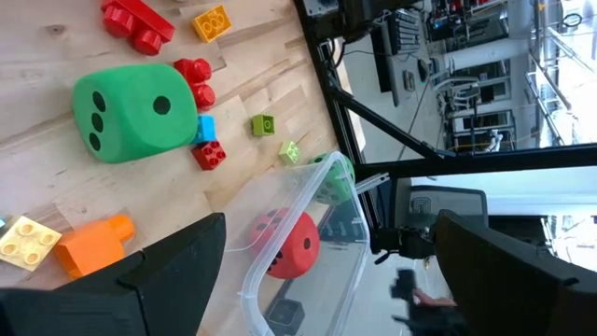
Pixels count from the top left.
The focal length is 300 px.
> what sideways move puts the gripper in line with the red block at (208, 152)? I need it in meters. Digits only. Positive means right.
-0.129
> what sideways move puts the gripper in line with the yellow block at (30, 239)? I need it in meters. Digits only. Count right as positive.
-0.219
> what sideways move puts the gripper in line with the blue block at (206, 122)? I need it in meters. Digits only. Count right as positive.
-0.127
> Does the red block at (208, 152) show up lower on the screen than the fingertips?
no
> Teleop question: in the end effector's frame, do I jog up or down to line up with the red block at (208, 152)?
down
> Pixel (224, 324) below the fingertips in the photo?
yes
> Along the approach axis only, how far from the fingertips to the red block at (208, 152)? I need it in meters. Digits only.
0.272
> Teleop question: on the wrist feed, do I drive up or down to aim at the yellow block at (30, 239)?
down
